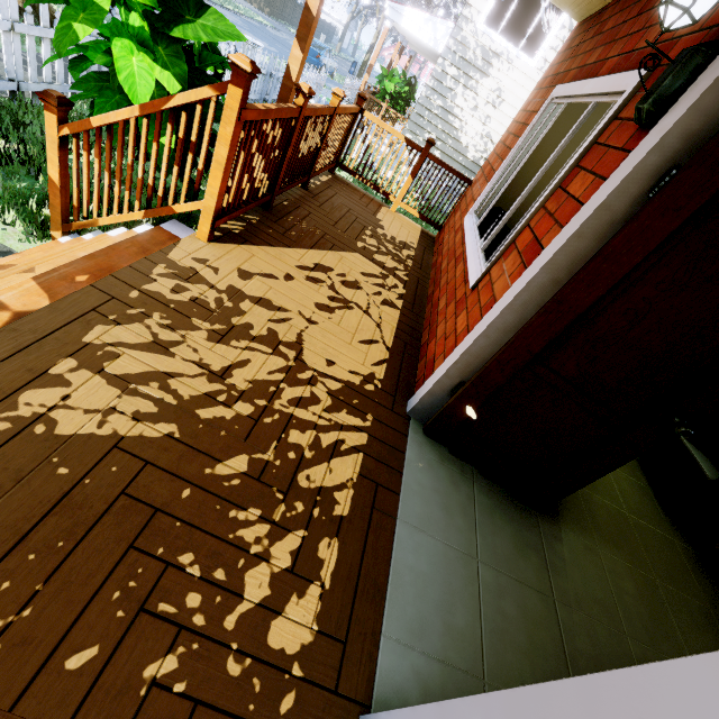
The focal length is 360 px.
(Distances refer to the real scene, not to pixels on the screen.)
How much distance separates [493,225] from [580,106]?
1737 mm

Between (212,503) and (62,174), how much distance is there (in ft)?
9.18

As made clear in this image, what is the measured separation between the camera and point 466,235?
3600 mm

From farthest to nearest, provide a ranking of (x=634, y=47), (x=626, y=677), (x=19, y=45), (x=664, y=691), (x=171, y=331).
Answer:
(x=19, y=45) → (x=634, y=47) → (x=171, y=331) → (x=626, y=677) → (x=664, y=691)

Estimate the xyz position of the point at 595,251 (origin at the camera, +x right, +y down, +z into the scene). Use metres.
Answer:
(1.07, -0.49, 1.63)

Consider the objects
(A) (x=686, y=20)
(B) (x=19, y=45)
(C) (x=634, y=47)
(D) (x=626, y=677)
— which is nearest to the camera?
(D) (x=626, y=677)

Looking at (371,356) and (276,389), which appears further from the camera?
(371,356)

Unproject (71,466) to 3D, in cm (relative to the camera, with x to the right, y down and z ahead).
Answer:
(-106, 40, 133)

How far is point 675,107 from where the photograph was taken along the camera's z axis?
4.51 feet

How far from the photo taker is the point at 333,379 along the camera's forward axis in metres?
2.32

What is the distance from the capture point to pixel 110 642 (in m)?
1.07

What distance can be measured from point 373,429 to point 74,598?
1476 millimetres

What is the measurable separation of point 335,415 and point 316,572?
0.84 meters

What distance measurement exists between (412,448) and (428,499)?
0.32m

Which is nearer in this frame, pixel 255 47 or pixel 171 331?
pixel 171 331

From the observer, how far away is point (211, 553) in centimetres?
135

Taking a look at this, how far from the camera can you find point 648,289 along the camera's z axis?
1.59 m

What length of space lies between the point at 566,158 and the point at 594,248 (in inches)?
167

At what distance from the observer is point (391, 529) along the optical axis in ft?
5.82

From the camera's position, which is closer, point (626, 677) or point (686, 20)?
point (626, 677)

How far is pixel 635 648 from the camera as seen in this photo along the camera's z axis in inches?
77.7

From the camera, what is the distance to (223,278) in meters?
2.50

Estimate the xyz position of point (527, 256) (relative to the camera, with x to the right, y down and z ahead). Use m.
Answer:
(0.95, -0.58, 2.03)
